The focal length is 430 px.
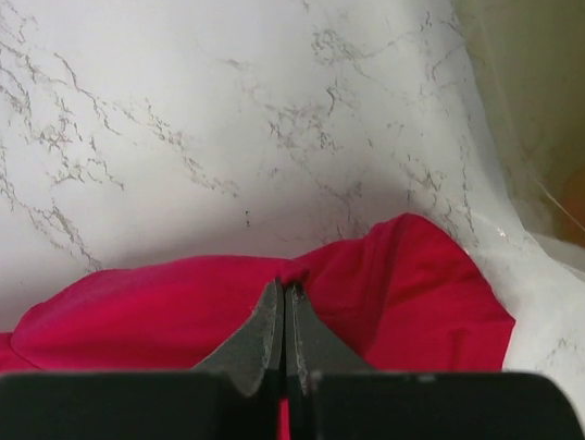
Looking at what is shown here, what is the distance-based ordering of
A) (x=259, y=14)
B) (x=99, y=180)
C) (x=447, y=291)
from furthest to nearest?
(x=99, y=180)
(x=259, y=14)
(x=447, y=291)

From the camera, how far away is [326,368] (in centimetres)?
7.7

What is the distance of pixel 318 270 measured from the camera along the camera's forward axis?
0.707 feet

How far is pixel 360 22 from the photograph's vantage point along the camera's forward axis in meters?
0.223

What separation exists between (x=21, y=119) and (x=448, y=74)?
0.878ft

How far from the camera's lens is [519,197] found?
0.208 meters

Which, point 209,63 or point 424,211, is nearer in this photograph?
point 424,211

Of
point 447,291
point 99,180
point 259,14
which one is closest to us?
point 447,291

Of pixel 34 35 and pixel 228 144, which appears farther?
pixel 34 35

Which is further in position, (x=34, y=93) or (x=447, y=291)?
(x=34, y=93)

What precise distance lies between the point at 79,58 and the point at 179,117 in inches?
3.14

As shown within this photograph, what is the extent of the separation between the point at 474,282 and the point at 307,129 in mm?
117

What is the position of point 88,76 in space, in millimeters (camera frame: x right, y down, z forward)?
(-128, -89, 267)

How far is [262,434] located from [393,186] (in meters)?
0.186

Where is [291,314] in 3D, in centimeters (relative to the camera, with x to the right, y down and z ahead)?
(0.0, 2.5, 11.2)

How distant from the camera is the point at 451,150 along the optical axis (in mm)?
215

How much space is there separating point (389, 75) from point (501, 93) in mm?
54

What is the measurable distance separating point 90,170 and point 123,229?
0.044 m

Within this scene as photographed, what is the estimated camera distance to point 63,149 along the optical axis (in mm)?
275

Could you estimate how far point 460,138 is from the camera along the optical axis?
0.214m

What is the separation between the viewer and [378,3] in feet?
0.721

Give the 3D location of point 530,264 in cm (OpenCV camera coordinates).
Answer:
(11.8, 2.2, 20.9)

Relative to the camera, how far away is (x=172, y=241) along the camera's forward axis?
0.849 ft
